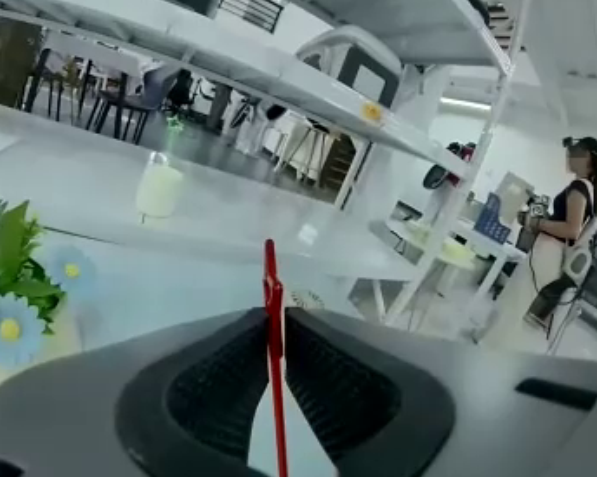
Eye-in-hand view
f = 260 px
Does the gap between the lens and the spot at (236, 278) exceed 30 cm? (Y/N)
Y.
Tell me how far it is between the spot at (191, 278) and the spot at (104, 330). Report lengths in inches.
6.7 in.
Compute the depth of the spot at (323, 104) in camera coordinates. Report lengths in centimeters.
55.0 cm.
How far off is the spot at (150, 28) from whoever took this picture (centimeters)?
28.2 cm.
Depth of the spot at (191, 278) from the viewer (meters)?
0.412 m.
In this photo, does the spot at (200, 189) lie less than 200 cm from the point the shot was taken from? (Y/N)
Y.
